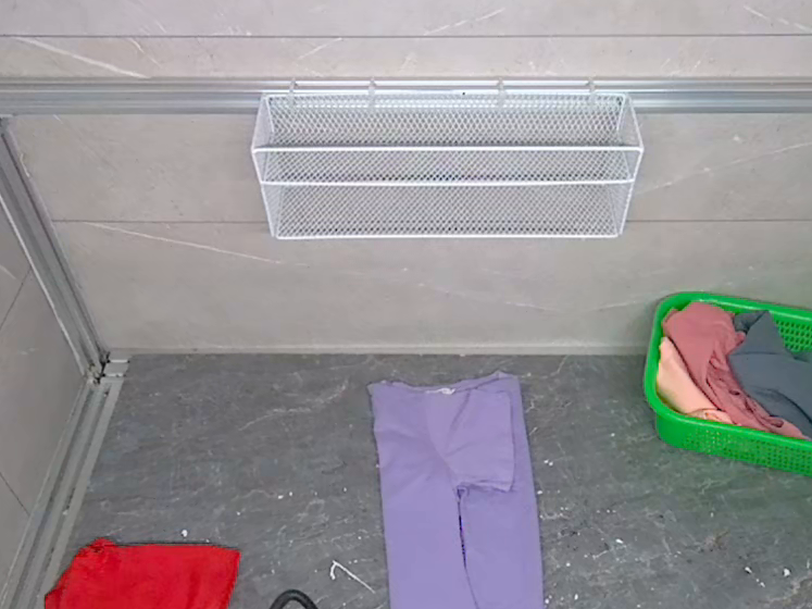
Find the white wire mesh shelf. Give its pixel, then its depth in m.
(326, 174), 0.895 m
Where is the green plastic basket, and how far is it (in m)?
(774, 389), 1.058 m
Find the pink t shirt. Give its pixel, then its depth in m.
(697, 376), 1.059 m
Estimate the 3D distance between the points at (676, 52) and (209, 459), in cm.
78.3
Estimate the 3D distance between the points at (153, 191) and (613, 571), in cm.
77.5
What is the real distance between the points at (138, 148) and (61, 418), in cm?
44.0
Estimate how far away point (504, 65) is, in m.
0.92
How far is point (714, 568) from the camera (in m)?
1.00
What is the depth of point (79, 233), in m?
1.09
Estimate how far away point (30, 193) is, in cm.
102.7
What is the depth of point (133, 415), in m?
1.16
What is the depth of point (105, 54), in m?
0.91
